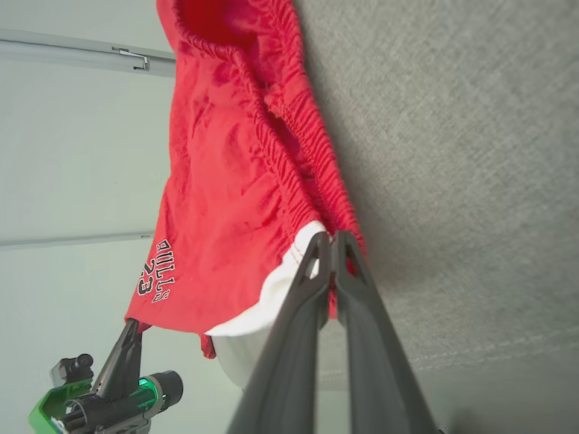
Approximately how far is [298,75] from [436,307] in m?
0.11

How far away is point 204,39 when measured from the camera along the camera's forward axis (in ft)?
0.52

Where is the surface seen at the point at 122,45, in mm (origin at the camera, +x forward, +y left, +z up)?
(687, 371, 382)

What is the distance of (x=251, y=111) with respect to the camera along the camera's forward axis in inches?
6.03

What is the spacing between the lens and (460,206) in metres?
0.08

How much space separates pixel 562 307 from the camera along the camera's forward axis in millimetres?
71

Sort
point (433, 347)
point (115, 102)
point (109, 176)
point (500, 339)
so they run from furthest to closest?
point (109, 176) > point (115, 102) > point (433, 347) > point (500, 339)

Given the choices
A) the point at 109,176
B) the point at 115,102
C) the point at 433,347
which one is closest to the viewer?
the point at 433,347

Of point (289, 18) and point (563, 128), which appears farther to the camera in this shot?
point (289, 18)

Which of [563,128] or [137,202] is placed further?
[137,202]

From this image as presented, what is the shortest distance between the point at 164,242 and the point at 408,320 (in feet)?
0.75

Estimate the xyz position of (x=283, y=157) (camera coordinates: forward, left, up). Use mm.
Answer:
(134, 2, 27)

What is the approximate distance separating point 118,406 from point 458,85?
40.1cm

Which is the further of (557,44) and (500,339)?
(500,339)

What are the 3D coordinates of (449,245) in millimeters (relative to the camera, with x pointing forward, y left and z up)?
(92, -52, -9)

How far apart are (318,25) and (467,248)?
103 mm

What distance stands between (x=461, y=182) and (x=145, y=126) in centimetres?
96.6

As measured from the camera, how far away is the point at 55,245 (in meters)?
1.15

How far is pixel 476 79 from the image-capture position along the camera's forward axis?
0.07m

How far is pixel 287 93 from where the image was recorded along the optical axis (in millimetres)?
134

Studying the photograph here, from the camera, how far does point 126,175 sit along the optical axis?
1.05 m

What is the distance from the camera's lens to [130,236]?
4.440 feet

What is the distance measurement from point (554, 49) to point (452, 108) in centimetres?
2.5
